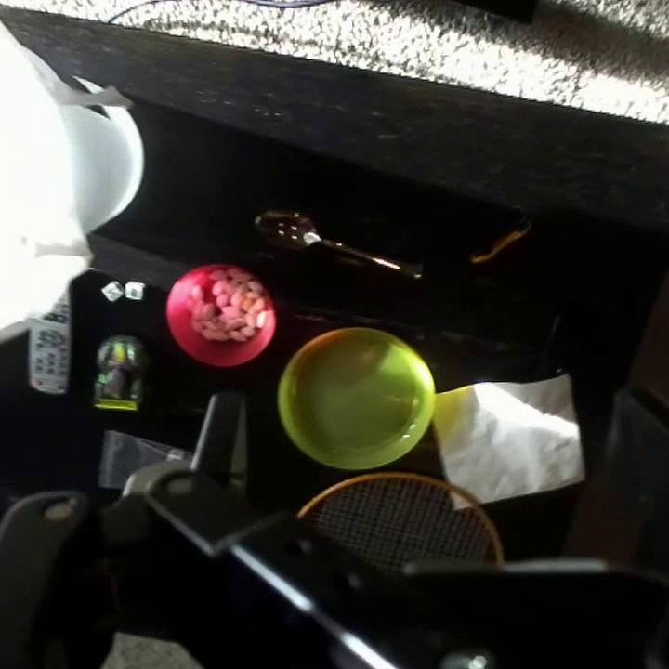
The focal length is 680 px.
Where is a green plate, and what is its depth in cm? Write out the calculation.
Position in the image: (357, 379)
Edges: (278, 399), (434, 399)
Span in pixels = 434 - 278 = 156 px
Physical span ≈ 18.4 cm
Distance from the camera = focal length · physical span / span in pixels = 680 · 18.4 / 156 = 80.2 cm
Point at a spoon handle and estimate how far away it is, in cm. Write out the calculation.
Position in the image: (411, 268)
Edges: (332, 248), (422, 272)
Span in pixels = √((422 - 332)² + (272 - 248)²) = 93 px
Physical span ≈ 10.6 cm
Distance from the camera = focal length · physical span / span in pixels = 680 · 10.6 / 93 = 77.5 cm
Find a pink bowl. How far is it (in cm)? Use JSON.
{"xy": [225, 354], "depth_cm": 79.0}
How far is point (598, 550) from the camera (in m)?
0.884
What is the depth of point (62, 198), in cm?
46.5
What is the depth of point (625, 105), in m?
1.084
